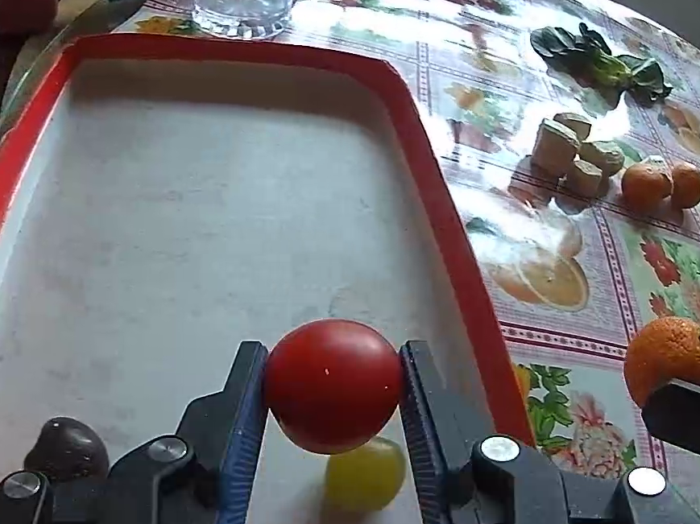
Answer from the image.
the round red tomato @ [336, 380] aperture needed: 31 mm
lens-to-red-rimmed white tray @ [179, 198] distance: 230 mm
